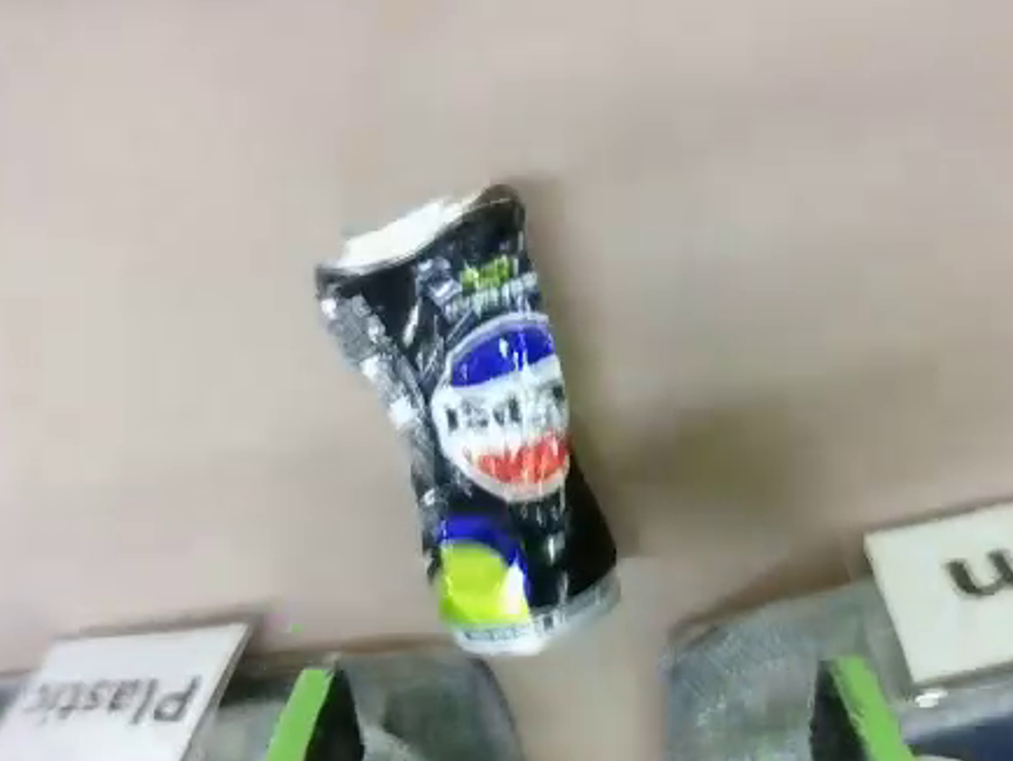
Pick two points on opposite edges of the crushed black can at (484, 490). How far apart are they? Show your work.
Physical size ≈ 12.6 cm
Edges: (410, 212), (528, 652)
Size in the image = √((528 - 410)² + (652 - 212)²) = 456 px
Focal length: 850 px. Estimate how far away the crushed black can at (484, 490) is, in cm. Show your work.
Distance = focal length · physical size / size in the image = 850 · 12.6 / 456 = 23.5 cm
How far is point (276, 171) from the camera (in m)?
0.26
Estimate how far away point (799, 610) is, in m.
0.25
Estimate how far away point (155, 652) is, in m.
0.31
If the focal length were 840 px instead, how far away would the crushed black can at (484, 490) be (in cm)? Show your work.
Distance = focal length · physical size / size in the image = 840 · 12.6 / 456 = 23.2 cm
